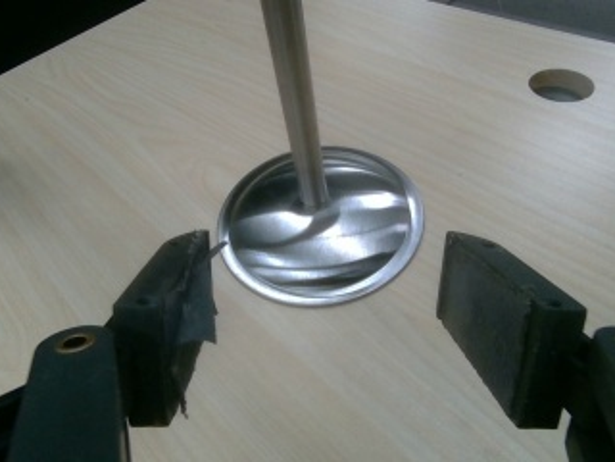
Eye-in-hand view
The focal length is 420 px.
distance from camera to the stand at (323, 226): 29 cm
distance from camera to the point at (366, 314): 25 cm
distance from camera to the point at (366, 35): 44 cm
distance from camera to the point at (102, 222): 33 cm
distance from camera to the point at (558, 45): 39 cm
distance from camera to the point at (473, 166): 32 cm
